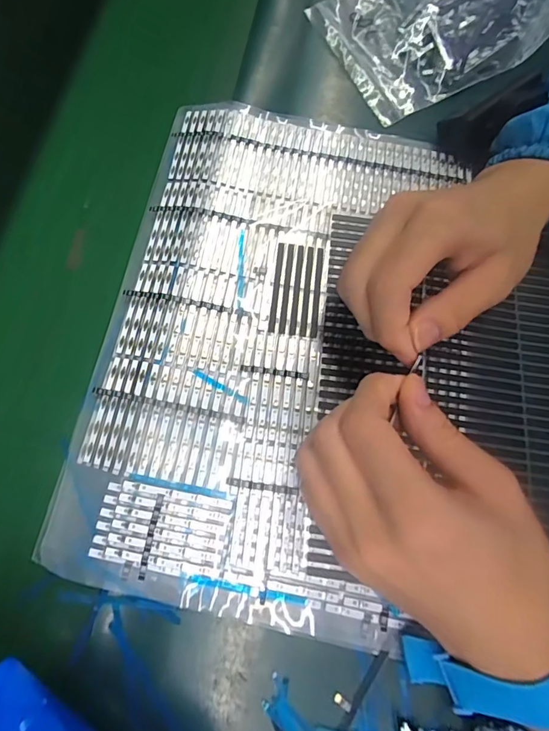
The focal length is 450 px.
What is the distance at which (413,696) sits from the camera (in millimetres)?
263

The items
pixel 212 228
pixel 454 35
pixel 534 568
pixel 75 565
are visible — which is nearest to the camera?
pixel 534 568

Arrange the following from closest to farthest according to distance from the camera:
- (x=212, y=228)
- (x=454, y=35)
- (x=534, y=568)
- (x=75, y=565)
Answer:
(x=534, y=568) → (x=75, y=565) → (x=212, y=228) → (x=454, y=35)

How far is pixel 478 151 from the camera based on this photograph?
0.298 m

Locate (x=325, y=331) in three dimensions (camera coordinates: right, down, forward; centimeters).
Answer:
(3.1, -2.4, 28.2)

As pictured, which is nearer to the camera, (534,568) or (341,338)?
(534,568)

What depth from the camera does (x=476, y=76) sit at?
318mm

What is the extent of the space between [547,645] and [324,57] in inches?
14.65

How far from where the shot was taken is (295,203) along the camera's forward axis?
0.294 m

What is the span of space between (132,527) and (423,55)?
0.384 meters

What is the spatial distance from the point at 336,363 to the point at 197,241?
0.117 meters

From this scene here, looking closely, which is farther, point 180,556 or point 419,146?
point 419,146

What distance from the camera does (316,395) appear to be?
275 mm

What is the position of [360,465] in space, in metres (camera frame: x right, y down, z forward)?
(0.035, 0.038, 0.200)

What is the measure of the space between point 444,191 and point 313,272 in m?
0.091

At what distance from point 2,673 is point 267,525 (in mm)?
139

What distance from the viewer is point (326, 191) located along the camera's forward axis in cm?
29.9

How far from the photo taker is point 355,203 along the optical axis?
11.77 inches

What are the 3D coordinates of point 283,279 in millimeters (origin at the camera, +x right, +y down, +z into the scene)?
(5, -58, 286)

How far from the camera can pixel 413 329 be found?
22.0cm

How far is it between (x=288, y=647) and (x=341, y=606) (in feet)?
0.110

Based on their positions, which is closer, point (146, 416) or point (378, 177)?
point (146, 416)

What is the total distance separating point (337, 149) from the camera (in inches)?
11.89
